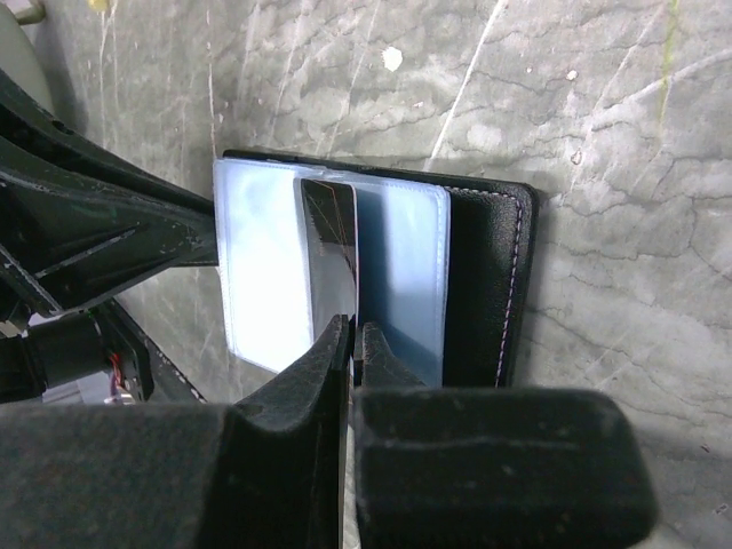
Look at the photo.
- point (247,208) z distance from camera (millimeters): 189
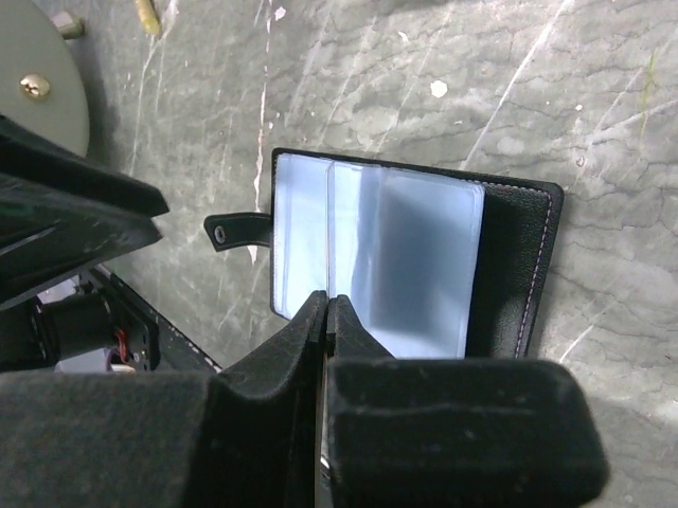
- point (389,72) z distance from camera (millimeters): 188
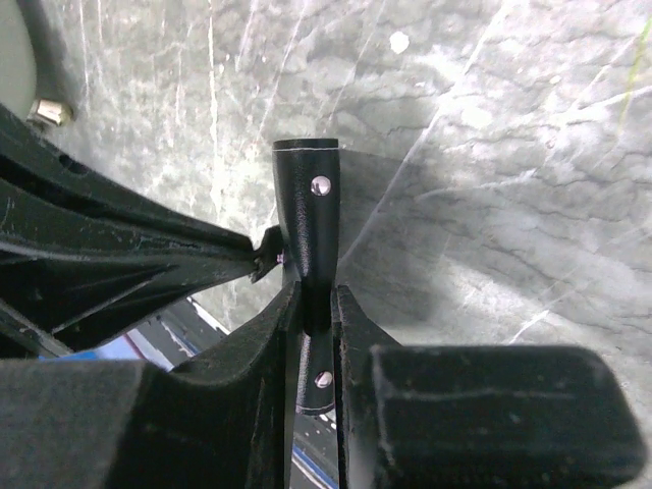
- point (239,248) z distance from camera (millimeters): 180
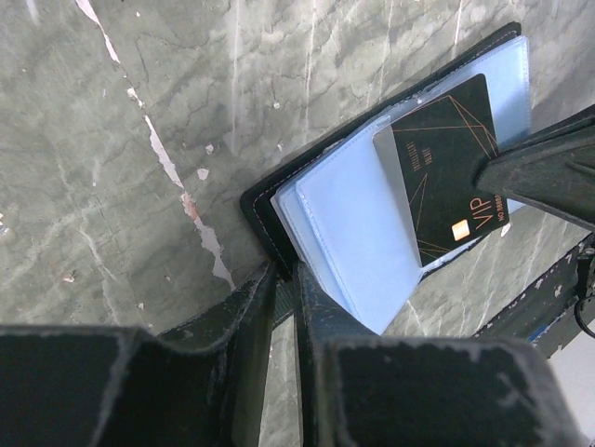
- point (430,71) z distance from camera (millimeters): 161
